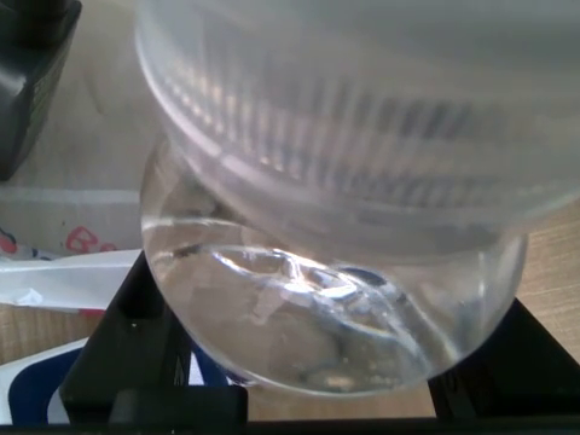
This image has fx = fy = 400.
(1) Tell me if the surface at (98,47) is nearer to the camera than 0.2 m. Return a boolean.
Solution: False
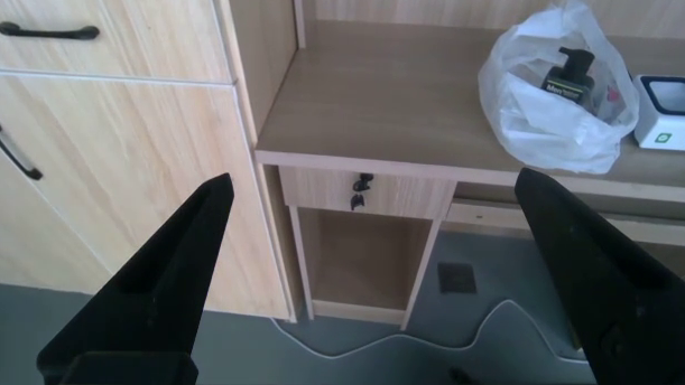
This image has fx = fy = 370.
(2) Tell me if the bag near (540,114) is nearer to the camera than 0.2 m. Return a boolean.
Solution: False
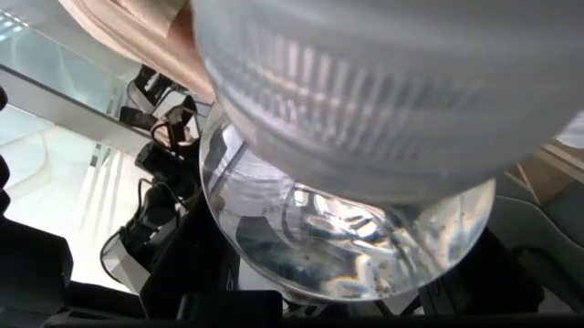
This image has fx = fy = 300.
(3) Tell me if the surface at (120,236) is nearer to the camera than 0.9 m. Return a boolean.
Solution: True
